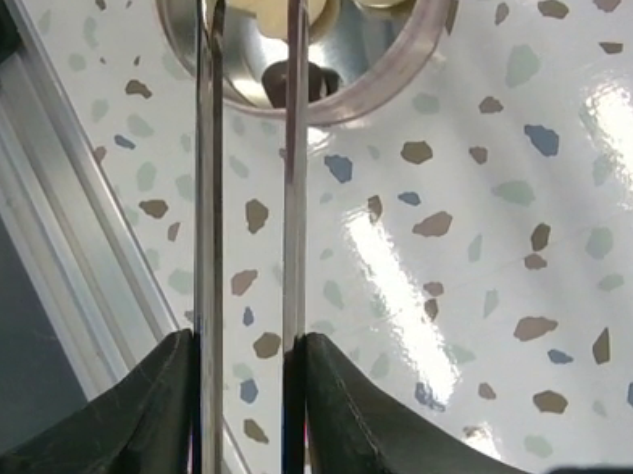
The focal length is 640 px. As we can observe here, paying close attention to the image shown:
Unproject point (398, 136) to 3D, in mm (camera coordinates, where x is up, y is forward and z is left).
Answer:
(53, 344, -42)

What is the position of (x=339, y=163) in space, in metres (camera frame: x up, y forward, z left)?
(0.040, 0.354, -0.012)

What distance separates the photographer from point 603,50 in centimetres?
31.3

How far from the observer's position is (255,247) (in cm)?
37.4

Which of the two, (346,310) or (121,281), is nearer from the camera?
(346,310)

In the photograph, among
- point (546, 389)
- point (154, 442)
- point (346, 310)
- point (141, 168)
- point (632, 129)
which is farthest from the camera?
point (141, 168)

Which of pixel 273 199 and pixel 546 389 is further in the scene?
pixel 273 199

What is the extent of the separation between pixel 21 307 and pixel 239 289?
169mm

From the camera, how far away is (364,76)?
28.0 cm

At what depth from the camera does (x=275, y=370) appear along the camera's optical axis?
1.233 feet

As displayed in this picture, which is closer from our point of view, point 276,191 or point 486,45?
point 486,45

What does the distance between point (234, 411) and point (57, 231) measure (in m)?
0.169

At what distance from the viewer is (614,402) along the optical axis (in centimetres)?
32.2

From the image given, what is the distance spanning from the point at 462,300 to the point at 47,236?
27.1 centimetres

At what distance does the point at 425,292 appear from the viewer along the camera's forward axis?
346 millimetres

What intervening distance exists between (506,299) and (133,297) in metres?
0.225

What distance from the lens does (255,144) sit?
0.369m

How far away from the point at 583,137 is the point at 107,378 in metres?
0.316

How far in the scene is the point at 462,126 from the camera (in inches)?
13.15

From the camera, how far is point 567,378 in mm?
328

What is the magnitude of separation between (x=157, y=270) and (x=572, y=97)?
0.251 meters

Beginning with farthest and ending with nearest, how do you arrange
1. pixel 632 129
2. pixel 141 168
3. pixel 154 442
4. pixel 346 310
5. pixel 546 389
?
pixel 141 168 → pixel 346 310 → pixel 546 389 → pixel 632 129 → pixel 154 442

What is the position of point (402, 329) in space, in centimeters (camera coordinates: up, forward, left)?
(-5.1, 35.1, -4.6)
